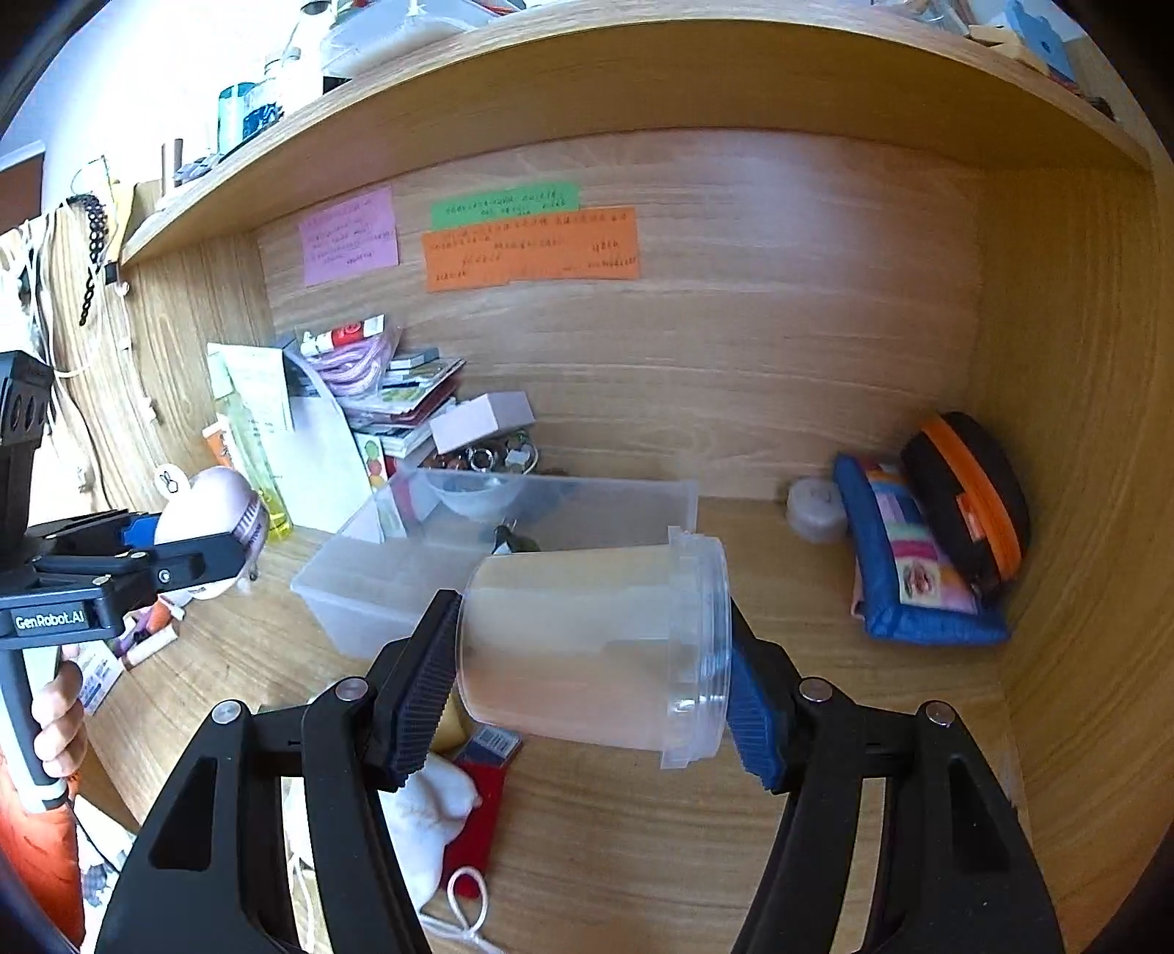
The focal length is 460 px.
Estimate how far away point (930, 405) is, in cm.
32.2
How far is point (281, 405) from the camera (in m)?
0.30
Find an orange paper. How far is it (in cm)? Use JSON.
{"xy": [588, 243], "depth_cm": 34.7}
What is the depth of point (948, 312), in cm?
27.4
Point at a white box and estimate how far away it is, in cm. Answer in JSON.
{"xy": [486, 415], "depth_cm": 38.3}
